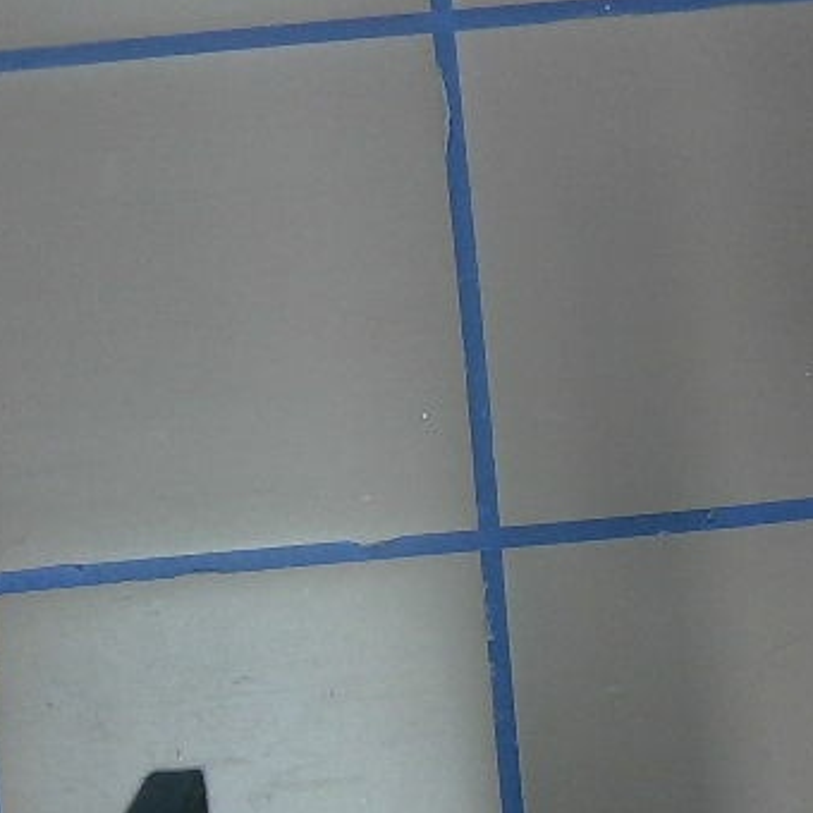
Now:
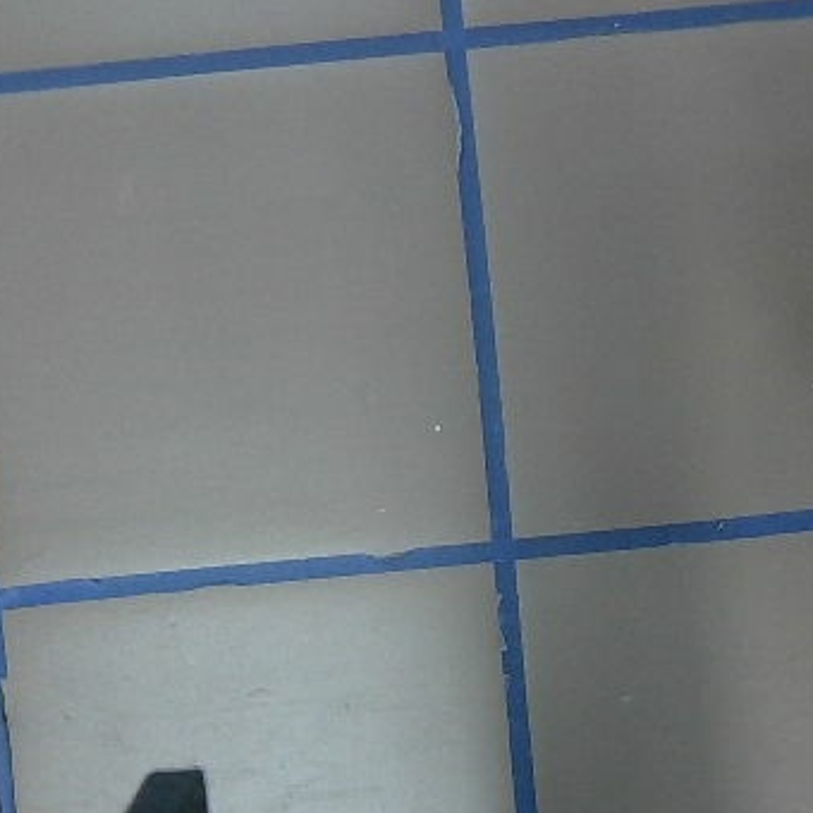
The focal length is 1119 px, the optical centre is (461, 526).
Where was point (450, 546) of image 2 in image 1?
[436, 534]
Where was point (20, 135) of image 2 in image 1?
[1, 115]
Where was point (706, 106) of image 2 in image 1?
[698, 89]
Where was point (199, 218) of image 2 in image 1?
[183, 201]
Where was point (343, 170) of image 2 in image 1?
[329, 153]
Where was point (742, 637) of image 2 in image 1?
[730, 627]
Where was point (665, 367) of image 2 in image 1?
[655, 354]
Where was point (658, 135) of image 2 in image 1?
[649, 118]
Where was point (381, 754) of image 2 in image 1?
[365, 743]
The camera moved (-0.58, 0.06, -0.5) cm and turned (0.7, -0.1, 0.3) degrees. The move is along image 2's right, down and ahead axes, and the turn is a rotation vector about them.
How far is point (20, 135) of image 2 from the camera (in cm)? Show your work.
Match in image 1: (1, 115)
Lens distortion: small
Corrected for the turn = (1, 115) rotated by (-0.7, 0.1, -0.3) degrees = (3, 133)
Parallax in x = 3 − 20 = -17 px
Pixels from centre = 3 − 461 = -458 px
Depth = (focal length × move right − pixels from centre × move ahead) ÷ parallax = (1119 × (-0.58) − (-458) × (-0.5)) ÷ (-17) = (-649.02 − 229) ÷ (-17) = -878.02 ÷ (-17) = 51.6 cm
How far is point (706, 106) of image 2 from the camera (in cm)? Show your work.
Match in image 1: (698, 89)
Lens distortion: small
Corrected for the turn = (698, 89) rotated by (-0.7, 0.1, -0.3) degrees = (697, 103)
Parallax in x = 697 − 706 = -9 px, too small to triangulate
Depth ≈ 51.8 cm
